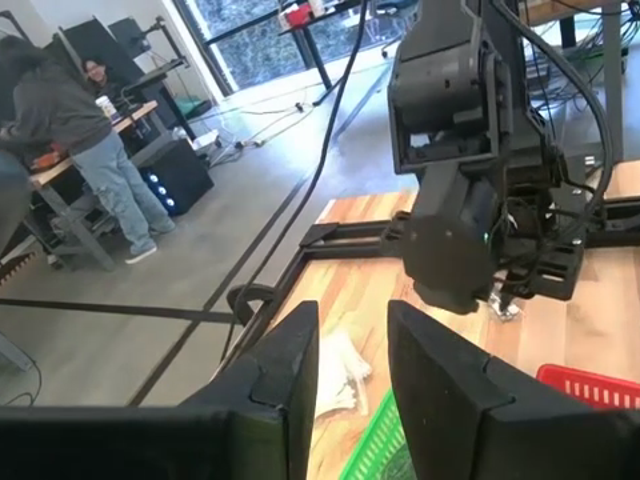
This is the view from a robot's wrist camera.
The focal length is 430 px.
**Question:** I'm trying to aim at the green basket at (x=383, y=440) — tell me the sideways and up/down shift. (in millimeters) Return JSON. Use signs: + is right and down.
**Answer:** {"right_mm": 50, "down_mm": 258}

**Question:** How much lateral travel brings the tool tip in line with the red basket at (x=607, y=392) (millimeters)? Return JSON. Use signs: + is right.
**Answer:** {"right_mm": 225}

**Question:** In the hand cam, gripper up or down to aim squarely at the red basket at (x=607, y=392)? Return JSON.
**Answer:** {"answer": "down"}

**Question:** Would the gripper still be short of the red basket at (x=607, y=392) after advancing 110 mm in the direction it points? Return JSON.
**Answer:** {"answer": true}

